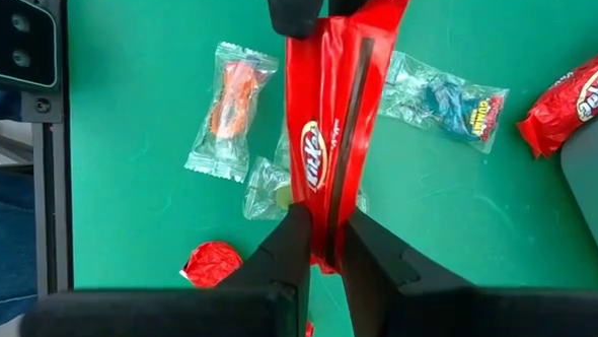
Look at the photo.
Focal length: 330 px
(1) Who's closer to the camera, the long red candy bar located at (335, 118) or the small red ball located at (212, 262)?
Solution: The long red candy bar.
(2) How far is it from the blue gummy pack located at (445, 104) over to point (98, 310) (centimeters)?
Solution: 19.9cm.
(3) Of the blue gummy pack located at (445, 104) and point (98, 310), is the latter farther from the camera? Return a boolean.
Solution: False
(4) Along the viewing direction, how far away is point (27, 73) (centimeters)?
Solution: 16.7cm.
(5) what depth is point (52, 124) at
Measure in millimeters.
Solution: 199mm.
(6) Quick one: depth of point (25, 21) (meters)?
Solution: 0.166m.
